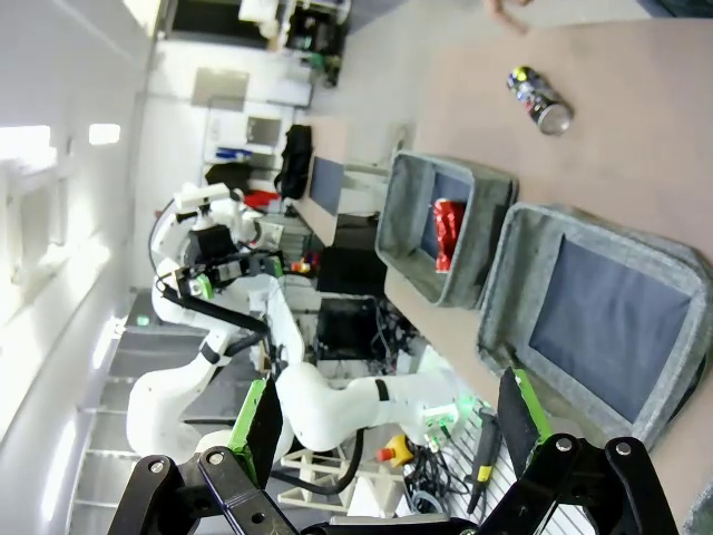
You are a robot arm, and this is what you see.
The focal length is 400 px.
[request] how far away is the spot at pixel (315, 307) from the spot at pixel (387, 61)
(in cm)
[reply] Roughly 209.4 centimetres
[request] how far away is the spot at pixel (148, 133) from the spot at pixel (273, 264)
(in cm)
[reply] Roughly 545.6 centimetres
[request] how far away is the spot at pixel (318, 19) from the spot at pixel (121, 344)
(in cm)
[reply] Roughly 467.4 centimetres
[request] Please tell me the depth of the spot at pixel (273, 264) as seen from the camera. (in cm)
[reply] Roughly 53.8 centimetres
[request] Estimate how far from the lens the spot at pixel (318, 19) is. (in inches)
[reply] Roughly 175.2 inches
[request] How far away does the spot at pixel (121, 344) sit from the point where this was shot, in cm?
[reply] Roughly 431.5 centimetres
